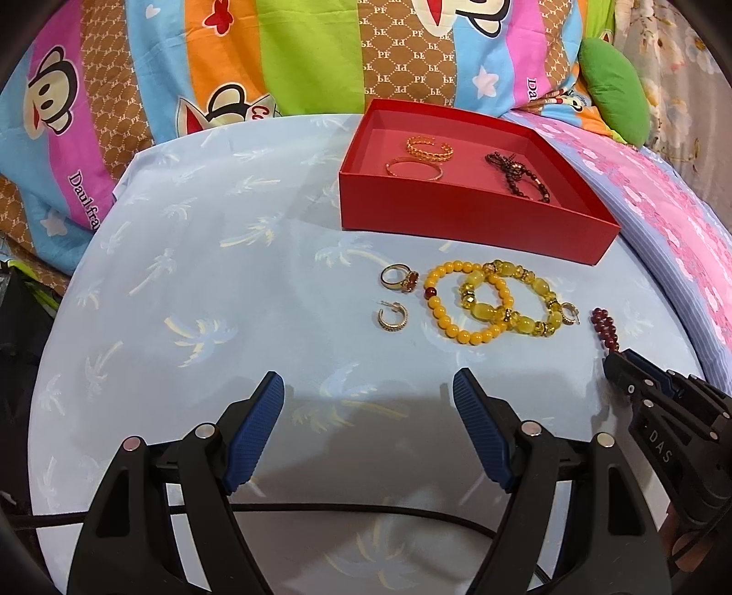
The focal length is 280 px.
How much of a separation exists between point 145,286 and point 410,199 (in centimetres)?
22.1

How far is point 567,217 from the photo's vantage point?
17.0 centimetres

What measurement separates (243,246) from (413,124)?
29.5cm

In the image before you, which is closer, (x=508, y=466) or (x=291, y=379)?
(x=508, y=466)

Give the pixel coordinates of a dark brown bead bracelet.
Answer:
(517, 174)

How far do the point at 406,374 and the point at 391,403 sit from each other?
0.061 feet

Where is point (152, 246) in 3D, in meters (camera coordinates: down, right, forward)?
(-0.049, -0.205, 0.210)

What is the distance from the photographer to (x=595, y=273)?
0.653ft

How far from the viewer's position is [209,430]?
0.068m

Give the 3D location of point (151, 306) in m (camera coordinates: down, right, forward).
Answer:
(0.007, -0.163, 0.169)

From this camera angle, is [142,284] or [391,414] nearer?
[391,414]

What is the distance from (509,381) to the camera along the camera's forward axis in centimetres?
14.3

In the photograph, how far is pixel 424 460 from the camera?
0.119 m

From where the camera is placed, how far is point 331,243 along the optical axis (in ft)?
0.681

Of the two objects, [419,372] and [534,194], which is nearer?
[419,372]

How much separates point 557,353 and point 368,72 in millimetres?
414

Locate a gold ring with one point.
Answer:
[399,278]

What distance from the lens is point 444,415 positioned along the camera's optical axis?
13.3cm

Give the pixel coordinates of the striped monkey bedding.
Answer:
(137, 92)

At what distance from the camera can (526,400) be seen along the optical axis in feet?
0.444
